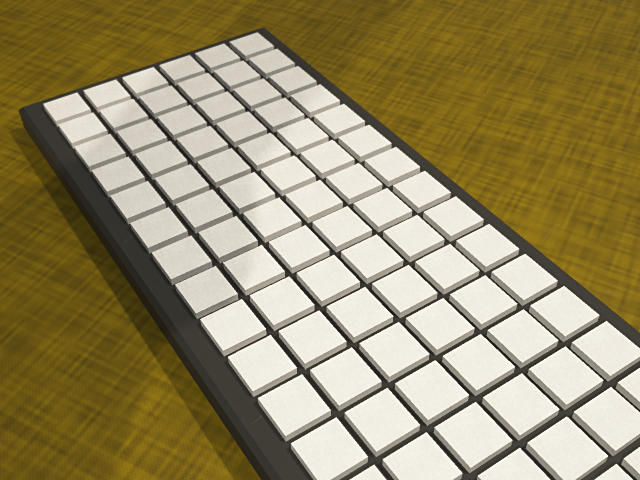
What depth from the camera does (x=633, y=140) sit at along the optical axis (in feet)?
1.203

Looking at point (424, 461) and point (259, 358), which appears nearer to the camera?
point (424, 461)

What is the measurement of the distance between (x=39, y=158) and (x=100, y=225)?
75 mm

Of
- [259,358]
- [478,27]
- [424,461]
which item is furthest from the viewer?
[478,27]

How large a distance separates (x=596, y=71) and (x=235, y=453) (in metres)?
0.275

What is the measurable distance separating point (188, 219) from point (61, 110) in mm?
97

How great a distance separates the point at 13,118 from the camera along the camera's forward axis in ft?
1.261

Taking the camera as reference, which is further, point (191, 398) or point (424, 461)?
point (191, 398)

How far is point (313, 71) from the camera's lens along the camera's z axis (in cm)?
38.2

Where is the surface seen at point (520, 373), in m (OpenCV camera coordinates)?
(0.063, 0.042, 0.254)

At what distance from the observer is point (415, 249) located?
11.44 inches

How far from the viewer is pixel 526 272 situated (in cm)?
28.2

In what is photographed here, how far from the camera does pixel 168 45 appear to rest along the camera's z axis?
0.431 m

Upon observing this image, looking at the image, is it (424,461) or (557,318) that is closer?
(424,461)

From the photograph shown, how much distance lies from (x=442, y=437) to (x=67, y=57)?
29.6 centimetres

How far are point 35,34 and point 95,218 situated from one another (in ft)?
0.594

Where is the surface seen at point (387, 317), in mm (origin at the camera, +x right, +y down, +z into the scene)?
(22, 26, 268)

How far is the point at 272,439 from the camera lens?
9.37 inches

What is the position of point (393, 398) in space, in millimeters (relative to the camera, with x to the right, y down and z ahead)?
(22, 48, 244)

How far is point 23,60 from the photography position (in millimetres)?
422

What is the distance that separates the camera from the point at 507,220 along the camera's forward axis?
0.329 m

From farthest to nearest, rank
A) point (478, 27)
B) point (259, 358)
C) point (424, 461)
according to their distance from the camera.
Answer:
point (478, 27) > point (259, 358) > point (424, 461)

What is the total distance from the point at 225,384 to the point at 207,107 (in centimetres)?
14.9
